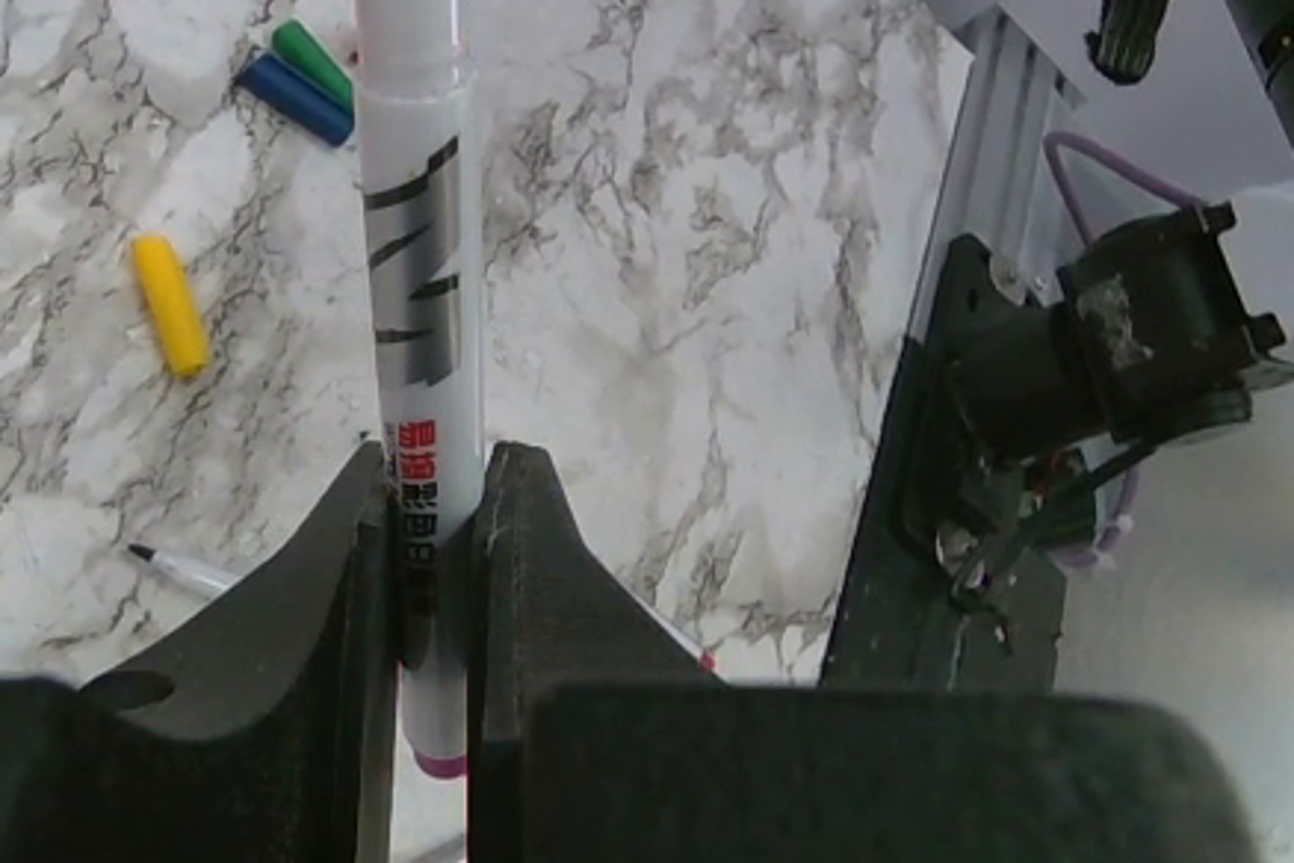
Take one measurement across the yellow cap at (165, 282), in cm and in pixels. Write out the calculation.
True size ≈ 4.4 cm
Endpoints: (149, 233), (196, 374)
Size in the image = √((196 - 149)² + (374 - 233)²) = 149 px
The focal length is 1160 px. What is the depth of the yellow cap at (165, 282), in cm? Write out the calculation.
Distance from the camera = focal length · true size / size in the image = 1160 · 4.4 / 149 = 34.3 cm
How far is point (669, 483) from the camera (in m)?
0.435
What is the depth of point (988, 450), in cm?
53.7
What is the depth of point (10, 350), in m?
0.315
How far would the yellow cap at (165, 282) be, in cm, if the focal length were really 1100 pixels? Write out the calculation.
Distance from the camera = focal length · true size / size in the image = 1100 · 4.4 / 149 = 32.5 cm
